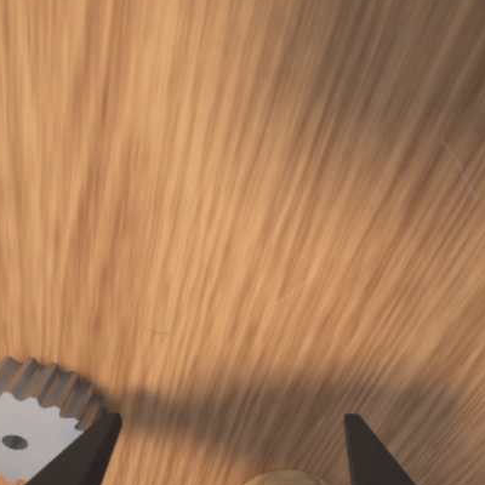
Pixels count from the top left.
how should the end effector move to reach the gear, relative to itself
Give it in cm. Answer in JSON. Use signs: + is right and down and forward. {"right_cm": -5.4, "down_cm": -0.6, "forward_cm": -0.3}
Check whether the spot at (292, 255) lies right of the TCP. Answer in JSON. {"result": true}
Which side would I find the spot at (45, 352) on relative to my fingers, left or right? Answer in JSON. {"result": "left"}
Left/right offset of the spot at (192, 383) with respect to the end effector in cm? Answer in JSON. Use signs: + is right. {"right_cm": -1.3}
How should the TCP move vertically in its camera image, up or down, to point straight at the spot at (292, 255)? Answer in JSON. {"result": "up"}
What is the depth value of the spot at (192, 383) in cm? Answer in JSON. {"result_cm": 11.6}
Distance the end effector must still advance to draw even with the spot at (292, 255) in cm? Answer in JSON. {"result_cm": 1.3}
